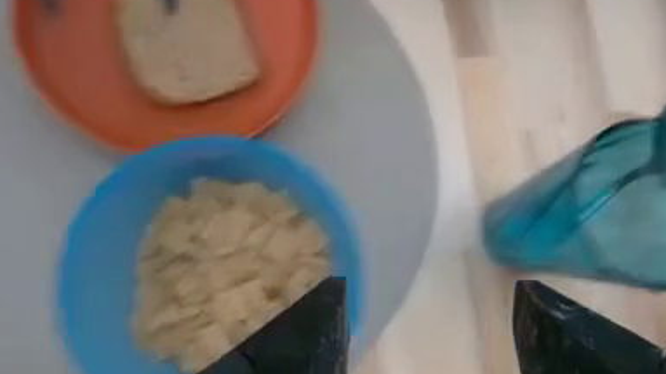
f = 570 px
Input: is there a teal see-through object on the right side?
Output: Yes, there's a teal see-through object on the right.
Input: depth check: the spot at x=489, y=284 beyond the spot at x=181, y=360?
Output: Yes.
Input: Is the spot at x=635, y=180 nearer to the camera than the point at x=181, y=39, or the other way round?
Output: spot at x=635, y=180
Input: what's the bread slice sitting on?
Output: an orange plate
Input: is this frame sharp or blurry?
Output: It's blurry, with soft edges across the whole frame.
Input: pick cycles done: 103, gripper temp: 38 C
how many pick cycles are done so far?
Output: 103 pick cycles are done.
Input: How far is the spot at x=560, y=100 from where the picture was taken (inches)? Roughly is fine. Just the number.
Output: 18
